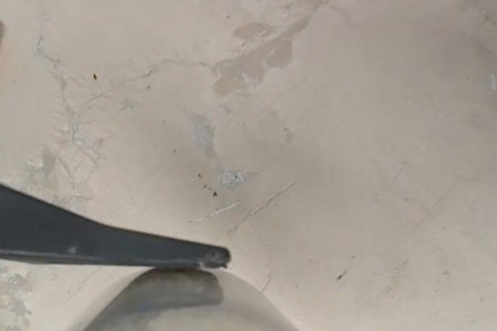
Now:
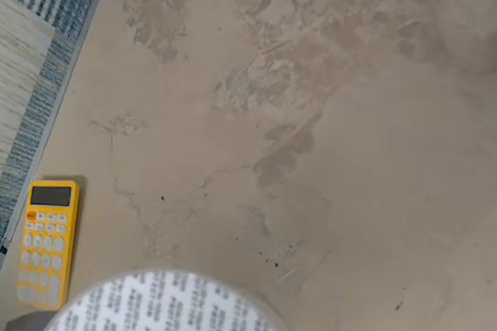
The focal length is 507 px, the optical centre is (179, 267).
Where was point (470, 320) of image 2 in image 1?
[415, 309]
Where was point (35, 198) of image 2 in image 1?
out of view
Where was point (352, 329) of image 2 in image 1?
[285, 288]
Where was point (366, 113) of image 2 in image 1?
[360, 37]
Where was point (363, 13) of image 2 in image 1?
out of view
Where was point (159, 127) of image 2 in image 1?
out of view
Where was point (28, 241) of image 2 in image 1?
out of view
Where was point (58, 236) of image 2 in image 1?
out of view
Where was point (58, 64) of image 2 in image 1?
out of view
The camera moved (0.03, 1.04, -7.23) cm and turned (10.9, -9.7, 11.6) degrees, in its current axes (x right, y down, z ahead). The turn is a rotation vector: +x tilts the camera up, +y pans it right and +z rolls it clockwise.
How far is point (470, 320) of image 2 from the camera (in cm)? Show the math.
In image 1: (415, 309)
Lens distortion: small
Without the rotation = (415, 309) rotated by (-10.9, 9.7, -11.6) degrees = (552, 353)
Disparity in x = 552 - 470 = 82 px
Pixels from centre = 552 - 179 = 373 px
Depth = (focal length × move right - pixels from centre × move ahead) / disparity = (507 × 0.03 - 373 × (-7.23)) / 82 = (15.21 - (-2696.79)) / 82 = 2712 / 82 = 33.1 cm
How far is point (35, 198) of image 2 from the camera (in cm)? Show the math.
In image 1: out of view, so can't triangulate
Depth by eye ≈ 60.6 cm
